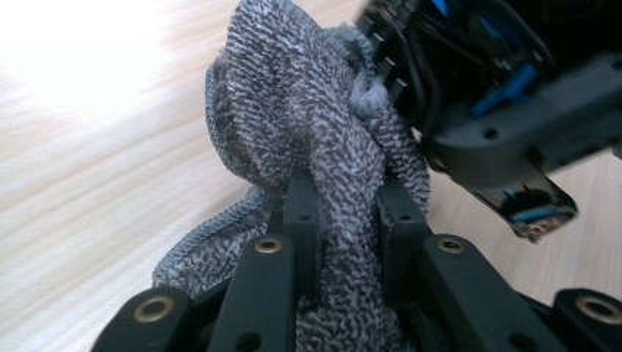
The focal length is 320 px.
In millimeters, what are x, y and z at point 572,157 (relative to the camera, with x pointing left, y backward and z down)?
(-58, -70, -4)

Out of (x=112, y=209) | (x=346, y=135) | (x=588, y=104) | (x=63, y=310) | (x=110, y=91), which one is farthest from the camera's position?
(x=110, y=91)

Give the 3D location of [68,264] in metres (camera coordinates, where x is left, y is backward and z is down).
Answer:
(0.109, -0.142, 0.040)

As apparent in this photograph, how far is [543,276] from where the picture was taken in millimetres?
218

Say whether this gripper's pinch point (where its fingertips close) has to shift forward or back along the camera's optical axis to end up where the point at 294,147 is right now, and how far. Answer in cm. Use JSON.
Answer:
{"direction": "back", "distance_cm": 1.8}

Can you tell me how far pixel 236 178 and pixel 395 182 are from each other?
12.0 centimetres

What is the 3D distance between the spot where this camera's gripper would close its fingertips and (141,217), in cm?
10.9

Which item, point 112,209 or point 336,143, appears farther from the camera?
point 112,209

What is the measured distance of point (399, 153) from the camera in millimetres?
94

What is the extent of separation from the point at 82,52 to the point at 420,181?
22.9 cm

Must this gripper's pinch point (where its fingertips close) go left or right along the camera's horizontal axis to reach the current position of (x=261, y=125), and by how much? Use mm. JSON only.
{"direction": "left", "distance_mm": 24}

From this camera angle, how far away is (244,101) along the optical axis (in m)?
0.093

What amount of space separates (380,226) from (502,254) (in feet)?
0.601

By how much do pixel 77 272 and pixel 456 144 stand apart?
0.162m

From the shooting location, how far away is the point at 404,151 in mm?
94

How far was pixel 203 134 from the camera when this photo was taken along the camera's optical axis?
0.200 metres

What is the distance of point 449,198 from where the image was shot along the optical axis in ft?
0.760

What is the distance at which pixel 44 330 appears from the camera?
12.7 cm

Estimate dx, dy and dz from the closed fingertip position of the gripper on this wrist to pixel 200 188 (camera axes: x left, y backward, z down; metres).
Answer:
(0.072, -0.067, -0.001)

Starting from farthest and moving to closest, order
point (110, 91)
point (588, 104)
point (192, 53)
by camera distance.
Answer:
1. point (192, 53)
2. point (110, 91)
3. point (588, 104)

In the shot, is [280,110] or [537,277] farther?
[537,277]

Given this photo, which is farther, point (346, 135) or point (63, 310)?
point (63, 310)

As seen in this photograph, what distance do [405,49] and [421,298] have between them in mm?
70

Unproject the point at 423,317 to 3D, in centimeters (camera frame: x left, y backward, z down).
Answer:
(-2.5, -7.2, 3.2)

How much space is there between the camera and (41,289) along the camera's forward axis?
0.440ft

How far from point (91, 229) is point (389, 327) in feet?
0.477

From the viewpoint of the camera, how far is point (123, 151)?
17.9cm
